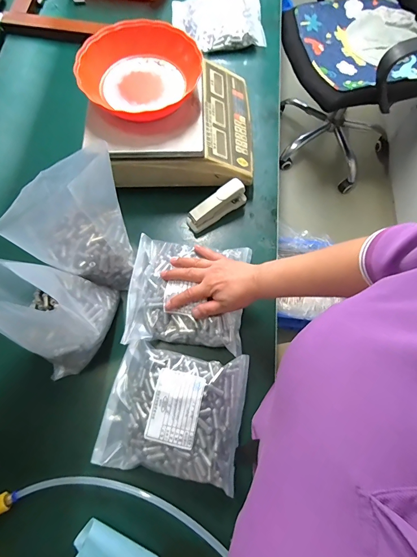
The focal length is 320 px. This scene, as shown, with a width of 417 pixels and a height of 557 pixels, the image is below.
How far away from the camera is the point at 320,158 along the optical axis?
155.7cm

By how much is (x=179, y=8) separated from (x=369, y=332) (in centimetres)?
96.5

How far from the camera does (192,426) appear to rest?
45.2 centimetres

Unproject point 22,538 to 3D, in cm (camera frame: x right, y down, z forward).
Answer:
(-26.3, 36.6, 45.7)

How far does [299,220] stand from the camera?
156.1 centimetres

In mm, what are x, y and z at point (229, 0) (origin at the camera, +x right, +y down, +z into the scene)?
(50, -674, 788)

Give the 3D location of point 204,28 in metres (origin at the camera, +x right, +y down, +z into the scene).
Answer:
(-0.009, -0.600, 0.778)

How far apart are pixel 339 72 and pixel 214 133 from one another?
84.7cm

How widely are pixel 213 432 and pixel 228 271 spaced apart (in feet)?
0.76

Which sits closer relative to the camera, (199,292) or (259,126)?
(199,292)

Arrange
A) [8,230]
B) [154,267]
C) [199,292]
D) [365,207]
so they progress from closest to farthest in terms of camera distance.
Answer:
[8,230] < [199,292] < [154,267] < [365,207]

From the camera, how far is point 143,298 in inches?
21.56

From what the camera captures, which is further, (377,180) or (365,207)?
(377,180)

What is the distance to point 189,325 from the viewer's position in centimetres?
51.7

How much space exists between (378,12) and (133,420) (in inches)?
64.42

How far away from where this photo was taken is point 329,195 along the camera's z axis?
5.077ft

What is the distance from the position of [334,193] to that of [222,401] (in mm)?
1352

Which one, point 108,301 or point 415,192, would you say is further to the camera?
point 415,192

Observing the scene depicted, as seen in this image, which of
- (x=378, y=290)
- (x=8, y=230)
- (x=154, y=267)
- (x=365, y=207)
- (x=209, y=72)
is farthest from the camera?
(x=365, y=207)

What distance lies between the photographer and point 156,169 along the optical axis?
0.58 metres

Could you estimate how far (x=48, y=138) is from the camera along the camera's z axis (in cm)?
73.3

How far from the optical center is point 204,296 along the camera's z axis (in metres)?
0.50

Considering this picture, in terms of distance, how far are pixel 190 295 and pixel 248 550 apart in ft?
1.07
